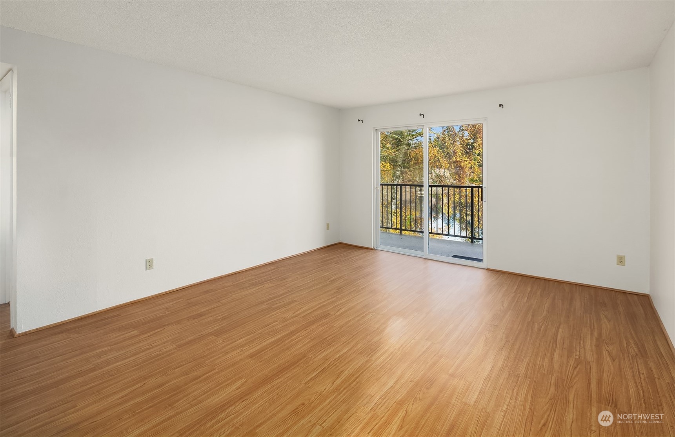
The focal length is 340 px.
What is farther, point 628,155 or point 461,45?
point 628,155

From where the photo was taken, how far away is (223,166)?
4172 millimetres

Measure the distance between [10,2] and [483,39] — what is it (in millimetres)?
3382

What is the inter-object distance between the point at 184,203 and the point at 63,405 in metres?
2.27

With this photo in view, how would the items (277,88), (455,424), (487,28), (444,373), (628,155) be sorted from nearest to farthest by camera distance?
(455,424), (444,373), (487,28), (628,155), (277,88)

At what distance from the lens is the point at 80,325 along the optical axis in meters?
2.88

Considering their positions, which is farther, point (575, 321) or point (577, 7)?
point (575, 321)

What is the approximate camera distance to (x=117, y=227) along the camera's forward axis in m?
3.25

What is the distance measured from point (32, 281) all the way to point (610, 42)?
16.9 feet

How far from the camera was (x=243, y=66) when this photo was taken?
3525 mm

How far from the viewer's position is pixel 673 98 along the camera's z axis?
249 cm

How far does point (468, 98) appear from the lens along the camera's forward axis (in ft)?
15.1

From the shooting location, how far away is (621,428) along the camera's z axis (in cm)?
167

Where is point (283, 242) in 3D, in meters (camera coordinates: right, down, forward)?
(-0.81, 0.36, 5.13)

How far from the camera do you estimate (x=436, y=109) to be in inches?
193

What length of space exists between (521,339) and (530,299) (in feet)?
3.35

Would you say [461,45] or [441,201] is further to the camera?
[441,201]

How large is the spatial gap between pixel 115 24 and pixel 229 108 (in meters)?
1.66

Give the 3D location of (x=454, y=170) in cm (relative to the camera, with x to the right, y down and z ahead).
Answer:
(169, -69, 490)

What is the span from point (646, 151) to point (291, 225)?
434cm

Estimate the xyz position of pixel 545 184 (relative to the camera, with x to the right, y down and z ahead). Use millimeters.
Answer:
(2505, -414, 4094)

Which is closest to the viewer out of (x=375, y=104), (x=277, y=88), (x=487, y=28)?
(x=487, y=28)

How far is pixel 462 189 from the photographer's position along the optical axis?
4.97m
